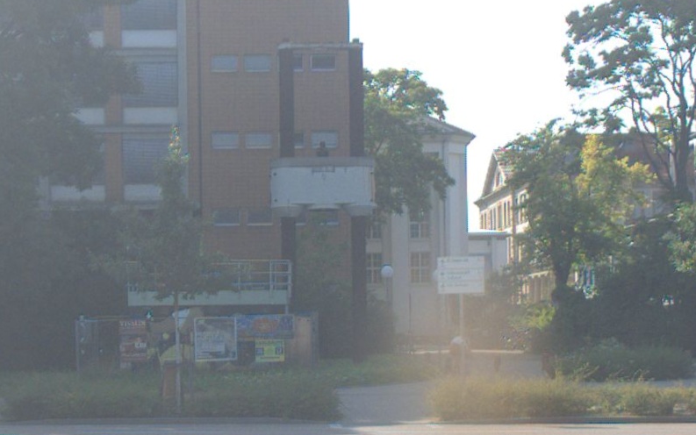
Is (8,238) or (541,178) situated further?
(541,178)

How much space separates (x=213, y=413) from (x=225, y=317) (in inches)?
383

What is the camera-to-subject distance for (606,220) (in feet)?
219

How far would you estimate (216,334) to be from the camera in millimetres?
40899

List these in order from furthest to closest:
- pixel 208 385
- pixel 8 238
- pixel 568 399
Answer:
pixel 8 238
pixel 208 385
pixel 568 399

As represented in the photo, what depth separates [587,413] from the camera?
2973 cm

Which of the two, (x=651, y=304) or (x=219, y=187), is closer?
(x=651, y=304)

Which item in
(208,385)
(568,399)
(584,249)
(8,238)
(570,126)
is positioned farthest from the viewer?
(584,249)

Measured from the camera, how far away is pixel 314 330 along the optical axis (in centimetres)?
4248

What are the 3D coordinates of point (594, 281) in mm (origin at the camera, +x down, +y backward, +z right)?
(2682, -62188, 10770)

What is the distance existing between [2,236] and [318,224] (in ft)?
41.6

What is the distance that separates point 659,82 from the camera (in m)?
62.5

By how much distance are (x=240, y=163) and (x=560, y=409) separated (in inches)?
1642

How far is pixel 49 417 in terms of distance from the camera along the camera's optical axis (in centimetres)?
3174

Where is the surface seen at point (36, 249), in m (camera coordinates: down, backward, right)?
(0.92, -43.17, -9.53)

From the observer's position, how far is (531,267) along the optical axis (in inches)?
2775

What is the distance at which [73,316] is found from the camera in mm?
49078

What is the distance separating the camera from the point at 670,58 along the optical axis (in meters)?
61.0

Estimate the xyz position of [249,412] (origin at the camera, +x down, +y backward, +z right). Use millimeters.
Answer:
(4109, -31150, -2170)

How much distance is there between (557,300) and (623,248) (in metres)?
4.22

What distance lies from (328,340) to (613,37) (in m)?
20.6

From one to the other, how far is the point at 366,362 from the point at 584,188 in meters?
28.8

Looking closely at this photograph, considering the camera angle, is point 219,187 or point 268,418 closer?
point 268,418
